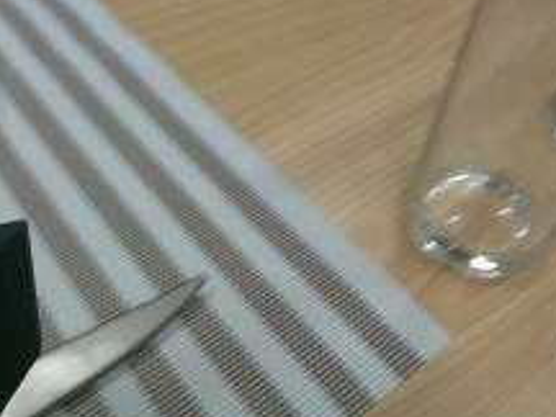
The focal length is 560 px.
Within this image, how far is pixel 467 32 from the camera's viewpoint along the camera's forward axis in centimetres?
17.0

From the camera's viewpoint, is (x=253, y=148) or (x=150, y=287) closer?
(x=150, y=287)

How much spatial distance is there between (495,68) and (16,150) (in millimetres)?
185

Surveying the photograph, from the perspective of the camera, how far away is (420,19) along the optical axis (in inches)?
12.84

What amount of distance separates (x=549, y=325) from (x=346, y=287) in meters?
0.07

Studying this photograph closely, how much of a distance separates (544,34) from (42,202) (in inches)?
7.00

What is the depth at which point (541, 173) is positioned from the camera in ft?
0.55

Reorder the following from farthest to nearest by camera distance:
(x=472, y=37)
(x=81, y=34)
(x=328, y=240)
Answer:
(x=81, y=34), (x=328, y=240), (x=472, y=37)

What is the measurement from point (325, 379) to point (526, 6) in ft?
0.40

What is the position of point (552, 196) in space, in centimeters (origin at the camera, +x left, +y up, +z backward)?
(-8.3, 0.3, -17.4)

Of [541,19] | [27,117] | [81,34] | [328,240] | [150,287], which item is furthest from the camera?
[81,34]

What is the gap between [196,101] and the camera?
0.857 ft

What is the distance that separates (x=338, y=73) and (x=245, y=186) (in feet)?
0.30

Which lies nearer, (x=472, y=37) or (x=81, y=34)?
(x=472, y=37)

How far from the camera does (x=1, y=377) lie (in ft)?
0.25

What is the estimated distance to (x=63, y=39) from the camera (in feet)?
0.92

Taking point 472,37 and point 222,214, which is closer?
point 472,37

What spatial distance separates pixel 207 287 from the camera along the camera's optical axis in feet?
0.65

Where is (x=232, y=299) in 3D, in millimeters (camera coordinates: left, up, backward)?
(16, -32, -194)

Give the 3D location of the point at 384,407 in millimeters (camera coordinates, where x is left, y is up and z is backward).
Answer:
(-34, -63, -176)

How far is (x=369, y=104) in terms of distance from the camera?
0.27m

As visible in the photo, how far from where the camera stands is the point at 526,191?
17.4 centimetres

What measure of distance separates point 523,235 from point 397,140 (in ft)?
0.28
